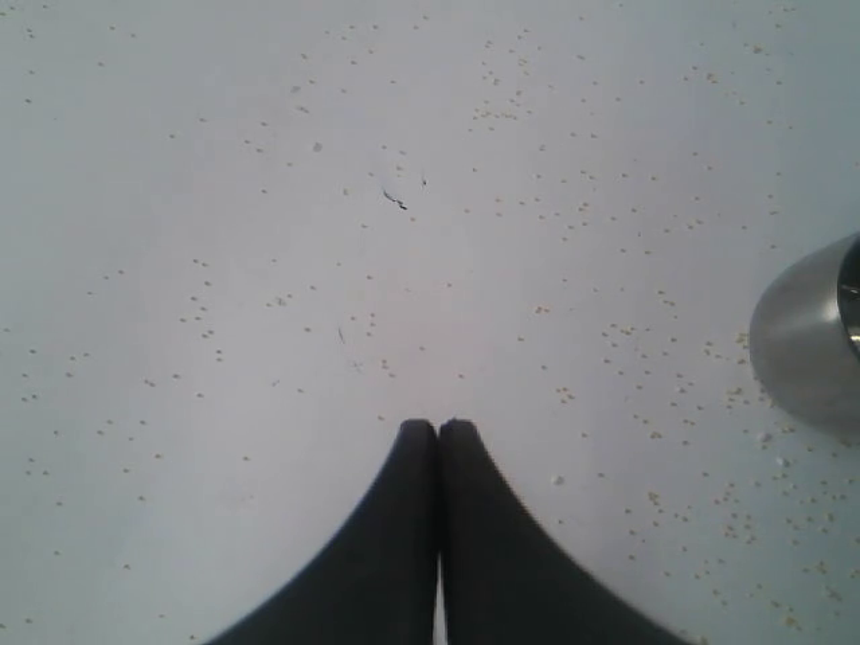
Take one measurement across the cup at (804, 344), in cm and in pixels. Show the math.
Actual size ~ 6.6 cm
Edges: (804, 258), (804, 422)
Size in pixels = 422 - 258 = 164 px
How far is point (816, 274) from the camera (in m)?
0.23
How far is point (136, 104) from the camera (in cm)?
33.6
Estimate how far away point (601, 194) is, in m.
0.32
